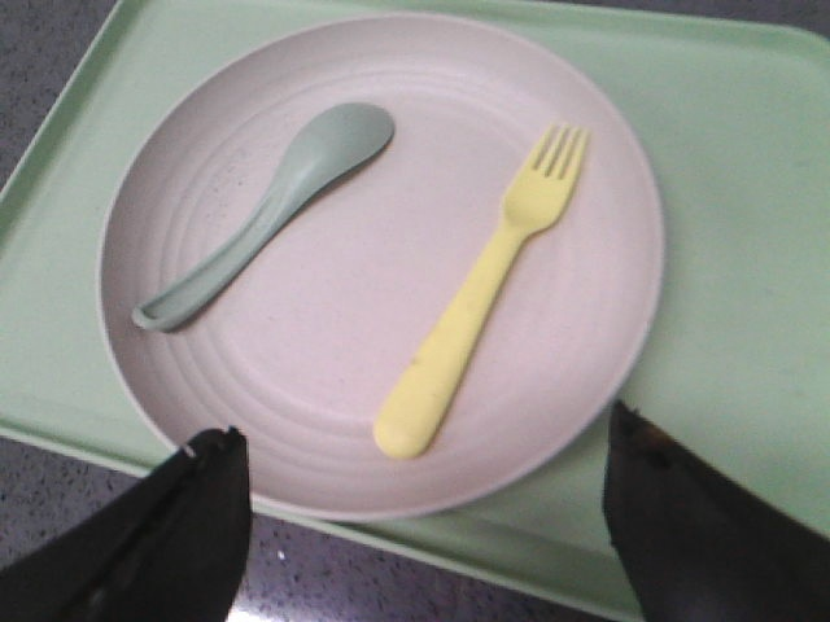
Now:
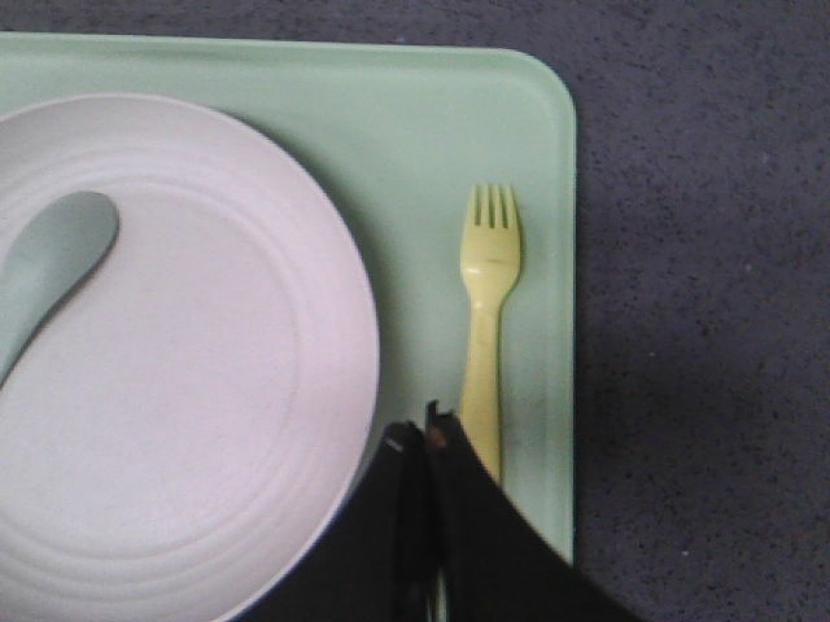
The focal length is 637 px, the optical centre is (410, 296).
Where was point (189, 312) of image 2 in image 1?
[445, 218]
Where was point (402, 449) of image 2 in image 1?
on the gripper
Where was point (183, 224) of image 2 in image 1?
[450, 142]
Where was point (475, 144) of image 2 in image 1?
[750, 110]
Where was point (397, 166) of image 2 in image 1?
[667, 120]
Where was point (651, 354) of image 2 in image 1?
out of view
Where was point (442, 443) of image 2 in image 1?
on the gripper
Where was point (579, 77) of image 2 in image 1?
out of view
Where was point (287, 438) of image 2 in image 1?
[528, 348]
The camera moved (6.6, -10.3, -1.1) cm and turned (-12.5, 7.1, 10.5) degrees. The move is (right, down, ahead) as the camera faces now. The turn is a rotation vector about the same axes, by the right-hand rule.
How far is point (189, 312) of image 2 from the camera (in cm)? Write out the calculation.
In image 1: (445, 218)
Lens distortion: small
With the camera's turn undone = (445, 218) rotated by (12.5, -7.1, -10.5) degrees = (337, 73)
Parallax in y = 73 - 312 = -239 px
Pixels from centre = 73 - 296 = -223 px
Depth = (focal length * move down - pixels from centre * move ahead) / parallax = (637 * (-10.3) - (-223) * (-1.1)) / (-239) = (-6561.1 - 245.3) / (-239) = -6806.4 / (-239) = 28.5 cm
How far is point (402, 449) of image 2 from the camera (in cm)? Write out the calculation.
In image 1: it moves with the camera, so can't triangulate
Depth by eye ≈ 10.0 cm
